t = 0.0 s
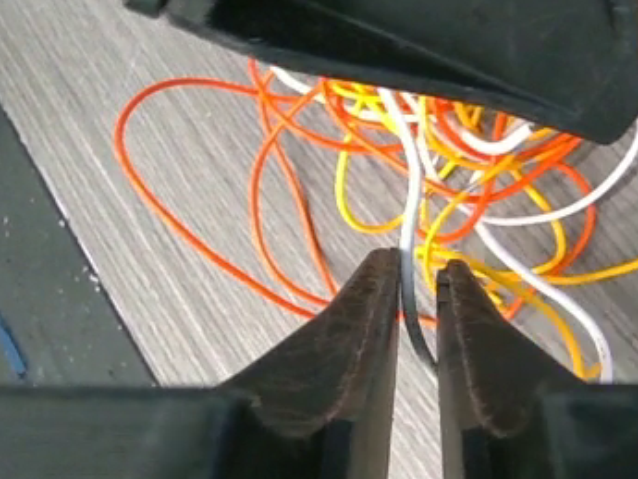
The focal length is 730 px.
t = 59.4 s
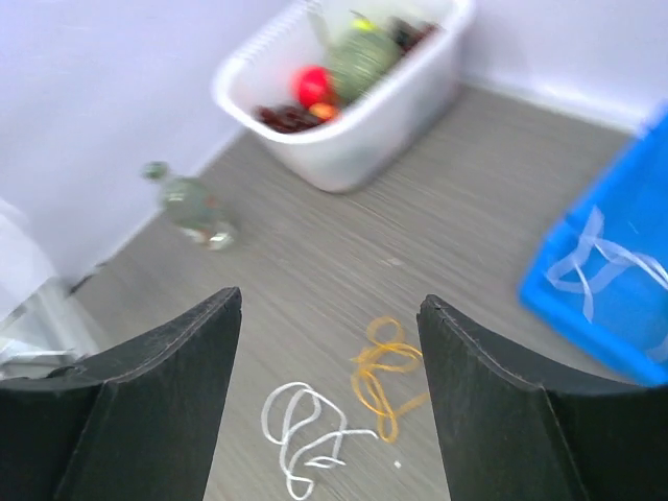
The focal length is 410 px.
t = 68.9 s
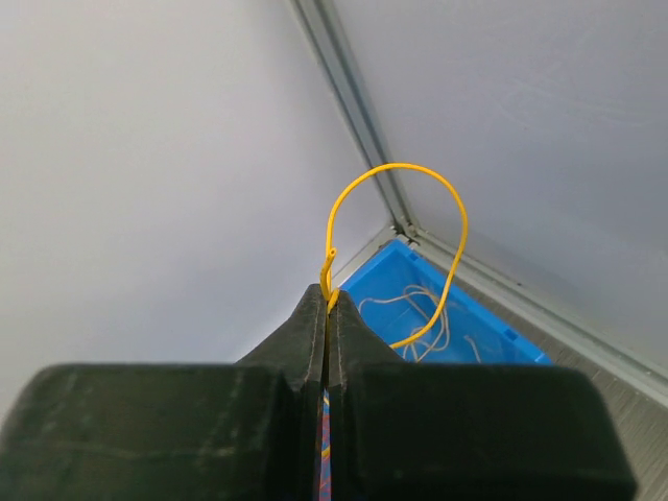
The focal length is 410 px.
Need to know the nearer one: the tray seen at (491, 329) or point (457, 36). Looks like point (457, 36).
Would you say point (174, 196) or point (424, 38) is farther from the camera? Point (174, 196) is further.
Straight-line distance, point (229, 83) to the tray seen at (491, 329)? Straight line: 36.0 centimetres.
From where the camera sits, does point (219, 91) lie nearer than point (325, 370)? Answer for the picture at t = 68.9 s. no
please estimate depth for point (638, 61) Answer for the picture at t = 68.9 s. Around 23.2 centimetres.
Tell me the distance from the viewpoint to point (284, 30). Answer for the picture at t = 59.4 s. Somewhere near 65.8 centimetres.
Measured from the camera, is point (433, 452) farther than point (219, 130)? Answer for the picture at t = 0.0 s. no
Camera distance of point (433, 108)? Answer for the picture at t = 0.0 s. Point (433, 108) sits about 17.5 centimetres away.
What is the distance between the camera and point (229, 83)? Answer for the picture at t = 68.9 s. Estimated at 42.7 centimetres.
